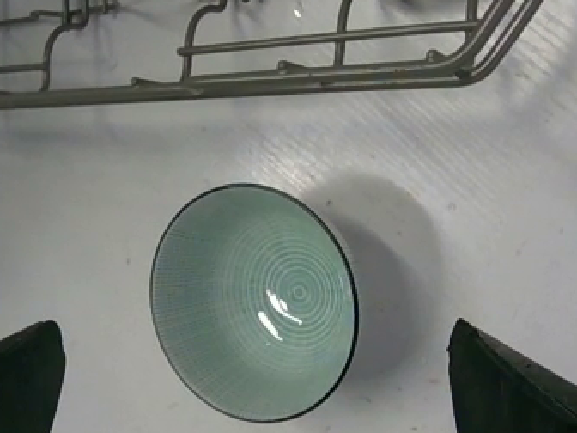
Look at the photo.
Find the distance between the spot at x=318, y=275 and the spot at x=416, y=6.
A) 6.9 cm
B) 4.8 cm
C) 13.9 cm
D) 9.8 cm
C
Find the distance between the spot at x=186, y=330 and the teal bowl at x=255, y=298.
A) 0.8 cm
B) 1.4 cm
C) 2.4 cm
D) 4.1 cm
D
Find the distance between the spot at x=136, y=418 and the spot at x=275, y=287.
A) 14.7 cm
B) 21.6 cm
A
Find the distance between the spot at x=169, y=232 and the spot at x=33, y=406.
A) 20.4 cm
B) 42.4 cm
A
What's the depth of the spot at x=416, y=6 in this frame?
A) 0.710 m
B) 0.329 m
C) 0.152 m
B
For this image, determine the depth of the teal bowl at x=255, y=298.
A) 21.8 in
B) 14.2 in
B
